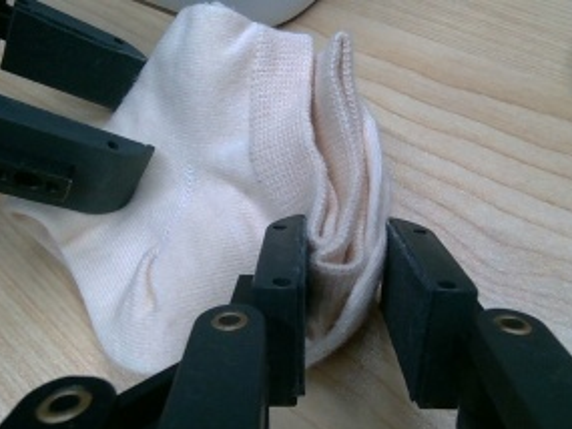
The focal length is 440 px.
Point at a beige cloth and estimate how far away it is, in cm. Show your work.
Pixel: (247, 111)
Opposite edges: (105, 349), (352, 78)
Size in pixels = √((352 - 105)² + (349 - 78)²) = 367 px
Actual size ≈ 8.2 cm
Distance from the camera = focal length × actual size / size in pixels = 440 × 8.2 / 367 = 9.8 cm
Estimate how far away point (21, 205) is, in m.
0.116
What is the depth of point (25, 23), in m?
0.128
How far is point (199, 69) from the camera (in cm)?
10.3
